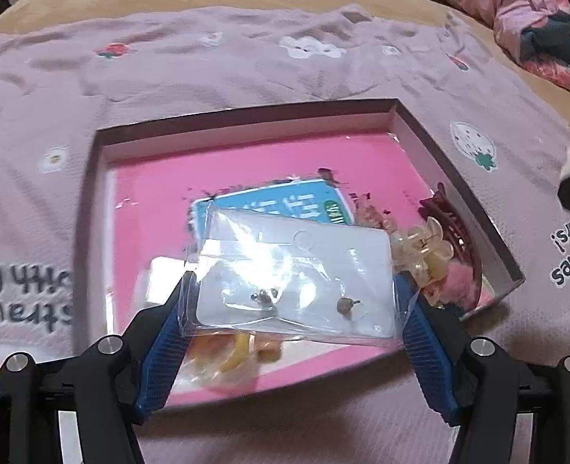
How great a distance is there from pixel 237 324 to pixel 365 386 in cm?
13.9

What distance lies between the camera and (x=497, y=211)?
0.289 m

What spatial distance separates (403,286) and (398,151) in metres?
0.259

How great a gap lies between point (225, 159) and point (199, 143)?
0.030 metres

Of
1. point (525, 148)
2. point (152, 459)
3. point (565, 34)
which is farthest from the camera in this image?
point (565, 34)

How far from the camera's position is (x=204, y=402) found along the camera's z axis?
154 millimetres

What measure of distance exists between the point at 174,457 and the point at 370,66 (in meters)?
0.480

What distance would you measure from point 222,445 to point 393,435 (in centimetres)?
10.3

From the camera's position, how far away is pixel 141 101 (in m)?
0.326

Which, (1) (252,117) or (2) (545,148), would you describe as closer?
(1) (252,117)

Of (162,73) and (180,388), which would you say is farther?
(162,73)

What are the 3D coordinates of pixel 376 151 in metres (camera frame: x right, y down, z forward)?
(0.092, -0.080, 0.329)

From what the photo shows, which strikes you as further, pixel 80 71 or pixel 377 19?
pixel 377 19

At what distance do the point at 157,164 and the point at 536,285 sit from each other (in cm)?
35.9

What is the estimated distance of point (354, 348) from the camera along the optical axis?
0.702ft

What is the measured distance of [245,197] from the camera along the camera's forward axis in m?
0.275

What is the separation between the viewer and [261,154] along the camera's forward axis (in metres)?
0.309

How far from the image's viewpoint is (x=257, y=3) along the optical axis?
584 millimetres

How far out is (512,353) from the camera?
211 millimetres

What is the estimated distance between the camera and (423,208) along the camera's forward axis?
285 mm

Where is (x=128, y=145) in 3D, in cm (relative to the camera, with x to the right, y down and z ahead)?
(-14.0, -7.4, 27.7)

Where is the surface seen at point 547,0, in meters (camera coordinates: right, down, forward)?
(0.632, -0.530, 0.493)

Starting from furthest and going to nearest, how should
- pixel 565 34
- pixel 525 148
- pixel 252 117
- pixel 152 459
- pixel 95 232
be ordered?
pixel 565 34 > pixel 525 148 > pixel 252 117 > pixel 95 232 > pixel 152 459
